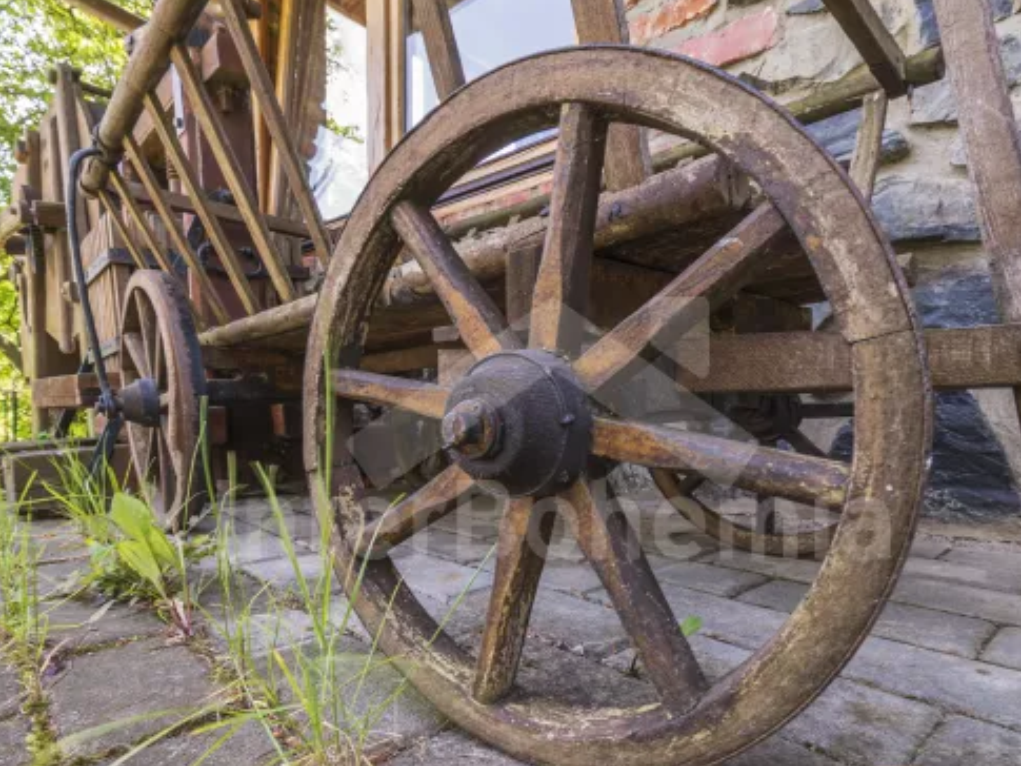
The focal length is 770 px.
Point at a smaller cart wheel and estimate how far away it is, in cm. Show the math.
Position in the image: (163, 396)
Opposite edges: (150, 270), (175, 527)
Apparent size = sqrt((175 - 150)**2 + (527 - 270)**2) = 258 px
True size ~ 56.6 cm
Distance from the camera = focal length * true size / apparent size = 770 * 56.6 / 258 = 168.9 cm
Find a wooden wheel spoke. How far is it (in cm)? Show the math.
Position in the image: (725, 461)
Opposite edges: (594, 434), (847, 487)
Apparent size = sqrt((847 - 594)**2 + (487 - 434)**2) = 258 px
True size ~ 23.8 cm
Distance from the camera = focal length * true size / apparent size = 770 * 23.8 / 258 = 71.0 cm
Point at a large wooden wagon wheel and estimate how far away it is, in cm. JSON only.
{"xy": [565, 432], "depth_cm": 79.3}
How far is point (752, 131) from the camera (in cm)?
68.8
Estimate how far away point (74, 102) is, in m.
2.56
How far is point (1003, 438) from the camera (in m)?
1.60
